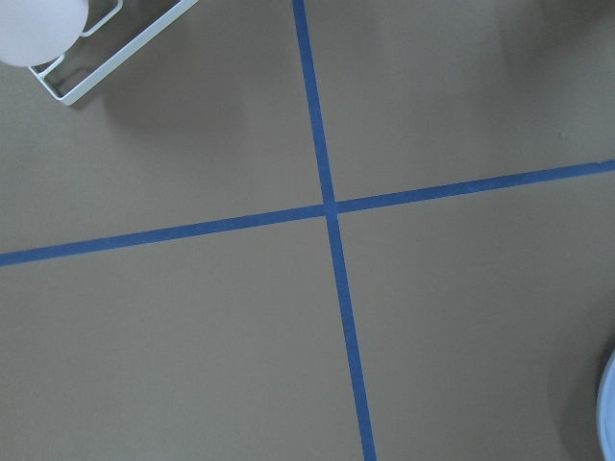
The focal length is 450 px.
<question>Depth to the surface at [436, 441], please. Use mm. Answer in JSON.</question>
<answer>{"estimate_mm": 365}</answer>
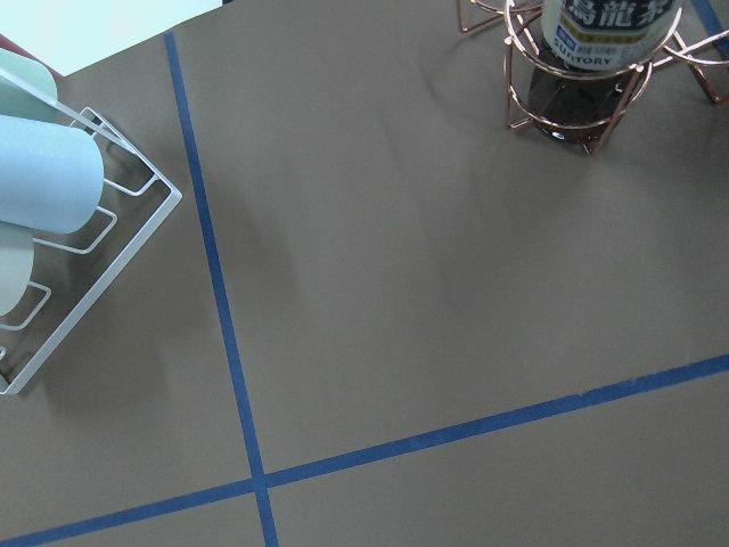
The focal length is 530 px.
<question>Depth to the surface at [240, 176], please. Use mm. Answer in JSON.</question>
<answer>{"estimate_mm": 434}</answer>
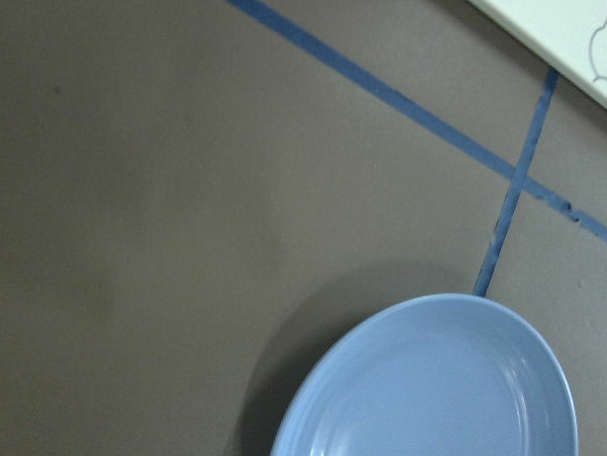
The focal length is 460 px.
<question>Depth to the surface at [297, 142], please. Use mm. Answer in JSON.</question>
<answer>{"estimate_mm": 246}</answer>
